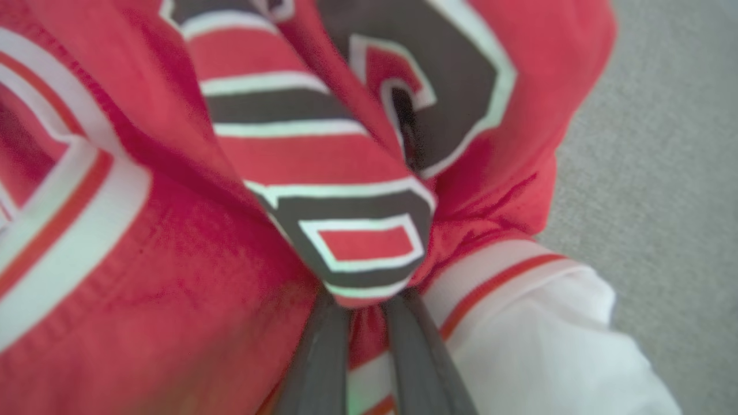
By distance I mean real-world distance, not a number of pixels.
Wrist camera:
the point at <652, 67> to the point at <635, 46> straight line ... 1.1 cm
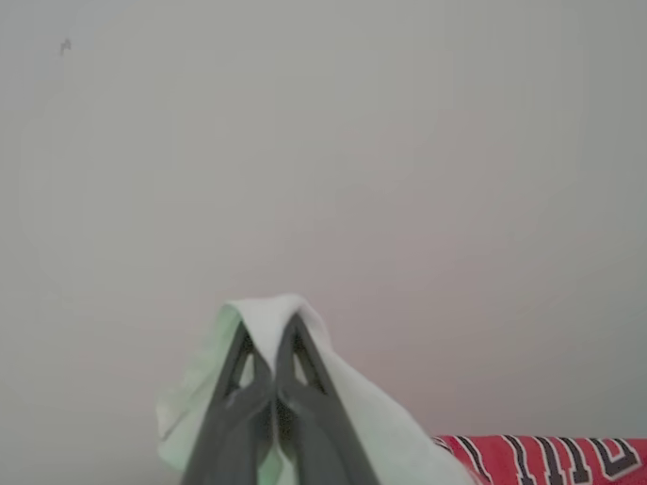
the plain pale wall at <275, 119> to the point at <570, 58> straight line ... 17.3 cm
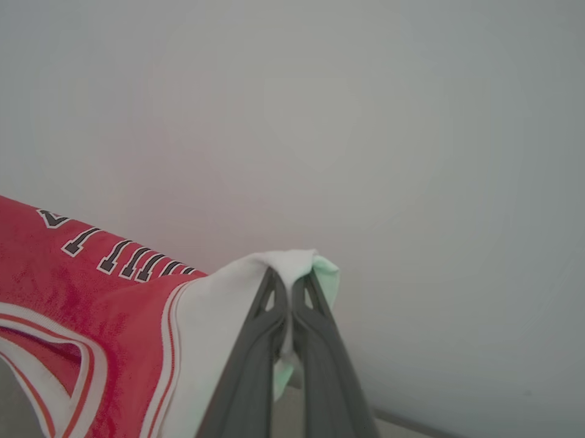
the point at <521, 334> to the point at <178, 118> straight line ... 44.2 cm
